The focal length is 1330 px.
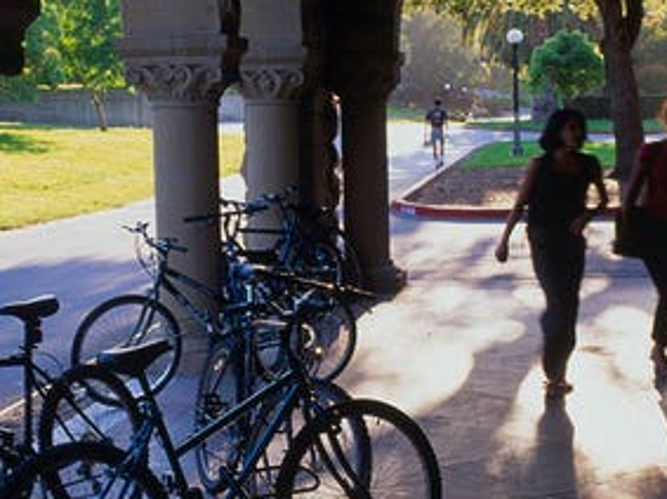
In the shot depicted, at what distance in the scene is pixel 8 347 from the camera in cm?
1017

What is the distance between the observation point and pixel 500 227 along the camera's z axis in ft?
59.4

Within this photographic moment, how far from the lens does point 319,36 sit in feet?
36.3

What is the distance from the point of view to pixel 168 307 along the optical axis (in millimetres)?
8426

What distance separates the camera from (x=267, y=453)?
16.7 ft

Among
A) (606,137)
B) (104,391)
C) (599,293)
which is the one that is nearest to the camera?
(104,391)

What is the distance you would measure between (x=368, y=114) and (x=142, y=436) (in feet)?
26.2

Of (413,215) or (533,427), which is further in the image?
(413,215)

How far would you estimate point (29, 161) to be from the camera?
28.8m

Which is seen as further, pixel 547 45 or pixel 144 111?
pixel 144 111

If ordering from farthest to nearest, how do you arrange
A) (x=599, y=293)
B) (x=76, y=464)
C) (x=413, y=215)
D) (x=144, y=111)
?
(x=144, y=111), (x=413, y=215), (x=599, y=293), (x=76, y=464)

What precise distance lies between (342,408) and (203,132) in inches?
159

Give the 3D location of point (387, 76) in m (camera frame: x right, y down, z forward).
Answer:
(0.49, -1.56, 11.87)

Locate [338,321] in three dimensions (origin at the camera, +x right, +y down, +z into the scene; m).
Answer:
(0.03, 0.47, 8.80)

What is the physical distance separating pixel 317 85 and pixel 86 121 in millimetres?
43338

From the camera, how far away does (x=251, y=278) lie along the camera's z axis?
599cm

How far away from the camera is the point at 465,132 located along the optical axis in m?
50.3

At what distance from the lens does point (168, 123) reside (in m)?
8.28

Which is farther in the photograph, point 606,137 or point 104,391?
point 606,137

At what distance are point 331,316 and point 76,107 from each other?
4694 centimetres

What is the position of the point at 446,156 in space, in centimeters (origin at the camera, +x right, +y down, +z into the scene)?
(297, -245, 3483)

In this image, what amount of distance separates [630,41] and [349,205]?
12.2 metres

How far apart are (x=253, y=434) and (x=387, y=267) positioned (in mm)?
7139
